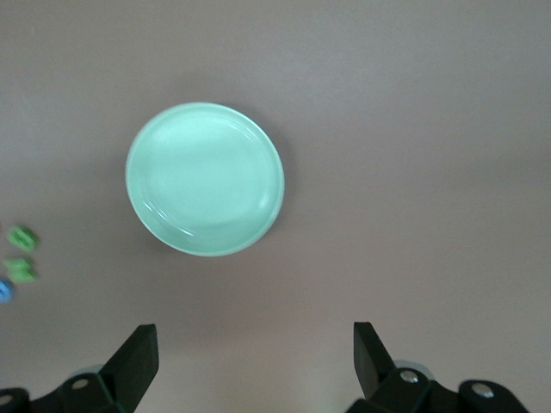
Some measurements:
Centering the tool tip on the mint green plate at x=205, y=182 calls for a sideways translation of 8.3 cm left.
In the wrist camera image, pointing straight at the mint green plate at x=205, y=182 requires the gripper to move up.
Ignoring sideways offset, the mint green plate at x=205, y=182 is ahead of the fingertips along the approach axis by 29.2 cm.
